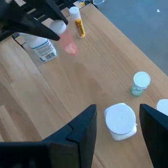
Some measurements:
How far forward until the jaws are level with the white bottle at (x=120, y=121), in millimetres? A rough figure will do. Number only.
69
